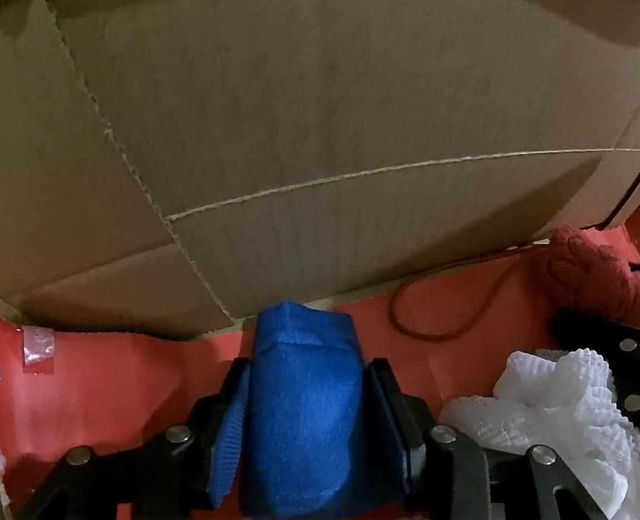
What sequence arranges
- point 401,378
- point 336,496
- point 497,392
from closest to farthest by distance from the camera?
point 336,496 → point 497,392 → point 401,378

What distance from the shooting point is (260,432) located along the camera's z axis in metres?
0.088

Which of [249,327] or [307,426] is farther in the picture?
[249,327]

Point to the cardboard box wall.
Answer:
[339,122]

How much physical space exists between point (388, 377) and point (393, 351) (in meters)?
0.033

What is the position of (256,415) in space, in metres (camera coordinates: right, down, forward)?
(-0.019, 0.046, 0.092)

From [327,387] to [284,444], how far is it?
2.2 cm

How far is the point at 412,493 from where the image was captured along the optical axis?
0.193ft

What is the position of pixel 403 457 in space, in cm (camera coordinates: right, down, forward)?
(1.9, 4.5, 6.7)

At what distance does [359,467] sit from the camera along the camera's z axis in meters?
0.082

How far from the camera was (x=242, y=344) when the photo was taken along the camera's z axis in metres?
0.129

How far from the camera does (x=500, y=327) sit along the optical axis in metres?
0.134

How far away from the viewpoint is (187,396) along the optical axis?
11.3cm

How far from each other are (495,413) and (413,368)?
1.68 inches

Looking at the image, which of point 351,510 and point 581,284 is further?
point 581,284

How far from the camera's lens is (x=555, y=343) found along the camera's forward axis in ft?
0.431

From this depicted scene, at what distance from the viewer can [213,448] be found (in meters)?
0.065

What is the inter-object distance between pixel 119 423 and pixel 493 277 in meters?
0.165

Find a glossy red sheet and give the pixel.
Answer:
[117,399]
